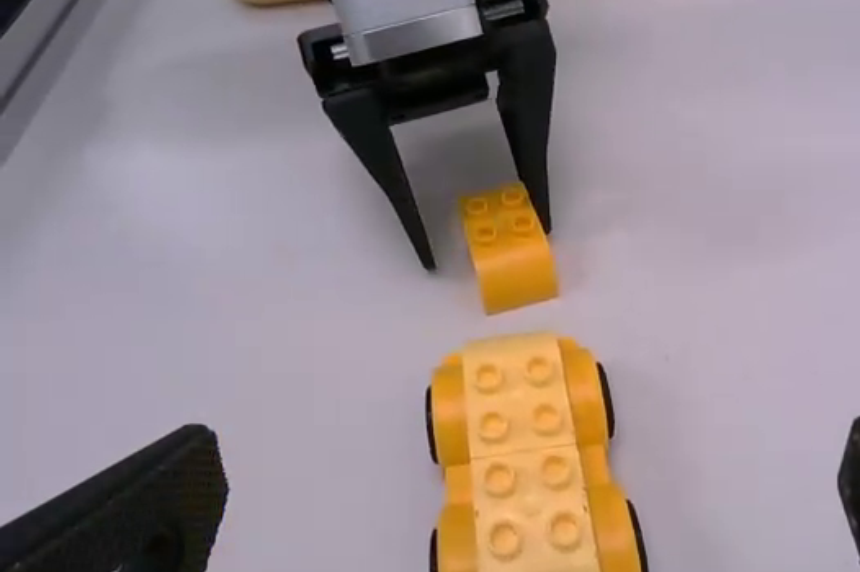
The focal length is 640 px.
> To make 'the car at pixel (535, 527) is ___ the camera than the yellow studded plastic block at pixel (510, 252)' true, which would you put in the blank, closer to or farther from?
closer to
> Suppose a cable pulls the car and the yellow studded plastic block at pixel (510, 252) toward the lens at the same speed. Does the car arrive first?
yes
